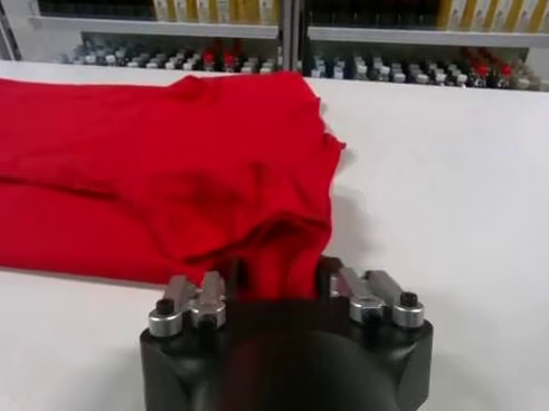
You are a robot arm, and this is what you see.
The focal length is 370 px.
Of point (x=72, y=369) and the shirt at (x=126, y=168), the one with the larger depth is the shirt at (x=126, y=168).
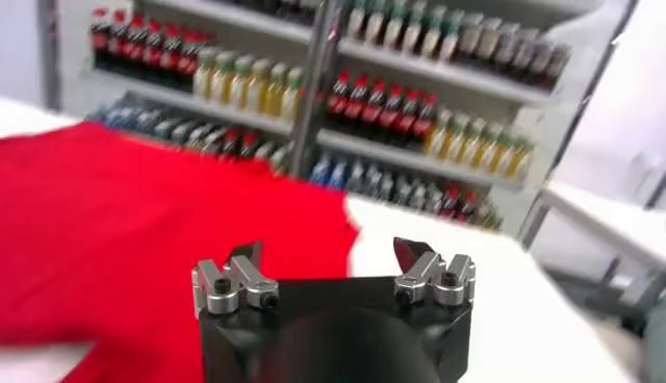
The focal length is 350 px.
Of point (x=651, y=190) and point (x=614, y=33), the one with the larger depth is point (x=651, y=190).
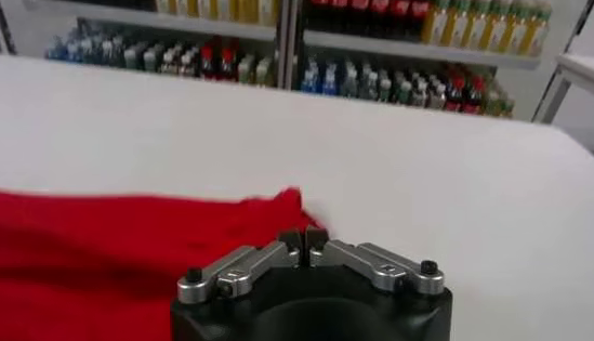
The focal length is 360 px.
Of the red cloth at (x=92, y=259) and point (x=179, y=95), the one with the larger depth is point (x=179, y=95).
